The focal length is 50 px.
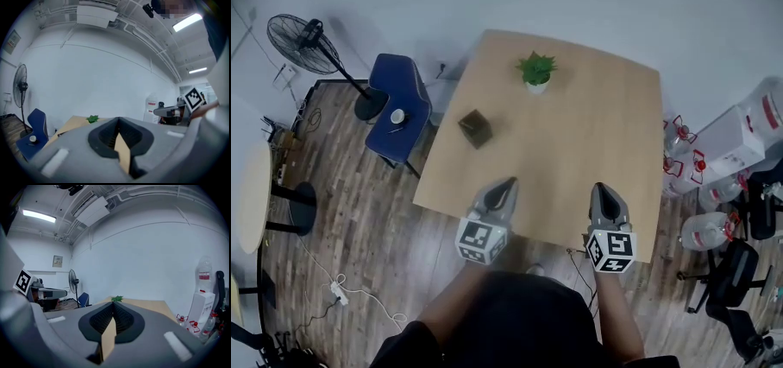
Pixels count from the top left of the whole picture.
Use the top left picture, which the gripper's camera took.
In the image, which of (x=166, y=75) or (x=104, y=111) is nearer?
(x=104, y=111)

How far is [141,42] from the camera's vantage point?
1659 millimetres

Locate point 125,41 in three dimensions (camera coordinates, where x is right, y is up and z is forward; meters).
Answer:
(0.283, 1.568, 1.339)

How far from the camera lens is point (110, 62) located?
42.79 inches

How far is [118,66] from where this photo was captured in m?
1.145

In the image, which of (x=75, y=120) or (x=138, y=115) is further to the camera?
(x=138, y=115)

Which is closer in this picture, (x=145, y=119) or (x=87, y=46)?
(x=87, y=46)

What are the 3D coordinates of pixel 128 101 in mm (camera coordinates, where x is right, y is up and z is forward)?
(259, -225, 1154)

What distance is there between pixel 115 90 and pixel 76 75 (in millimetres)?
786

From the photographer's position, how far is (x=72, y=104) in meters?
0.760

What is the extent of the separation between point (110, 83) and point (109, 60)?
1.700ft

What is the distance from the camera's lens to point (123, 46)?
1.279 metres

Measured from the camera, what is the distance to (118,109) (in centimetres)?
105.2

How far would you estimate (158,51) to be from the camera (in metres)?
1.259

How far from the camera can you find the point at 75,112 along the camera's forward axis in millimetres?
767

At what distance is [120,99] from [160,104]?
1492mm

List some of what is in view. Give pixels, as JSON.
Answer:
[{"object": "blue chair", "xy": [37, 123]}, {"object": "fan", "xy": [21, 85]}]

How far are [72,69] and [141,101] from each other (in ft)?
5.369
